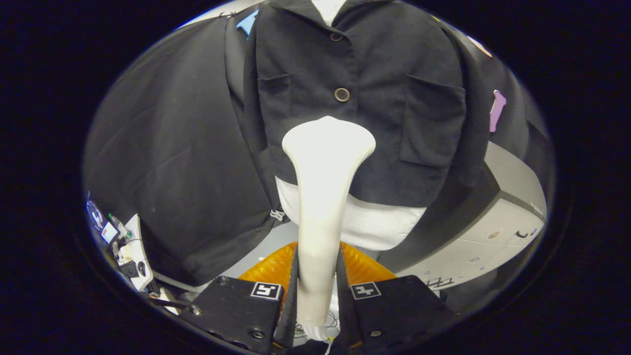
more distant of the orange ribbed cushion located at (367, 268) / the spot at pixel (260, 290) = orange ribbed cushion located at (367, 268)
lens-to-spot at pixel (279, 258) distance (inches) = 4.1
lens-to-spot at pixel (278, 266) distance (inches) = 3.7
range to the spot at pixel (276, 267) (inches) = 3.6
